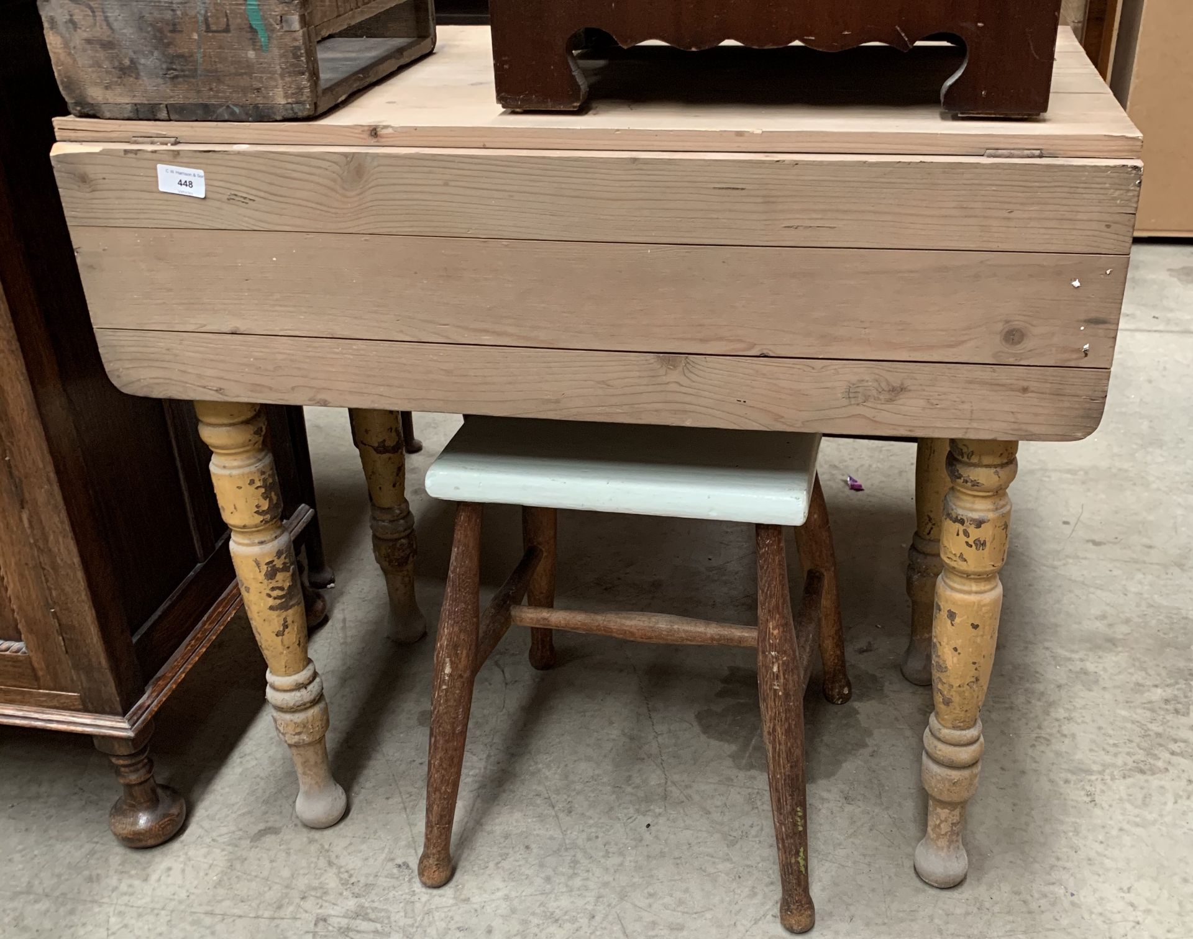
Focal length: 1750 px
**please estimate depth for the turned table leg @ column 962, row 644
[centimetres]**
163

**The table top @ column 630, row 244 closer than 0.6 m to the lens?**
No

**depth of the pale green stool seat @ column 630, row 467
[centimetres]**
164

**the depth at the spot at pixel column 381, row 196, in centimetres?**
150

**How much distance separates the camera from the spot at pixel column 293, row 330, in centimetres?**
158

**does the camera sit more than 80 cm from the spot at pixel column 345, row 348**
Yes

